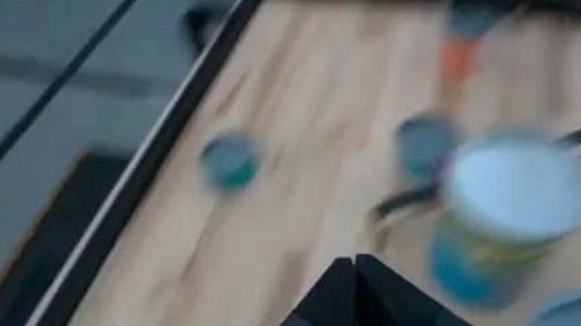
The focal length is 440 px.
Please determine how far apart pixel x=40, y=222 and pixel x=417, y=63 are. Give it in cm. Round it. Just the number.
156
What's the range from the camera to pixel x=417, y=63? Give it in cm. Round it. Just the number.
64
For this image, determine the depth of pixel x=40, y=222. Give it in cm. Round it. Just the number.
166
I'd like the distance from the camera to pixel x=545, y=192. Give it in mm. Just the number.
201
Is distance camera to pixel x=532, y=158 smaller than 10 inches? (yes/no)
Yes.
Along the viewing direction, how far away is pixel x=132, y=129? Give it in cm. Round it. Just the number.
193
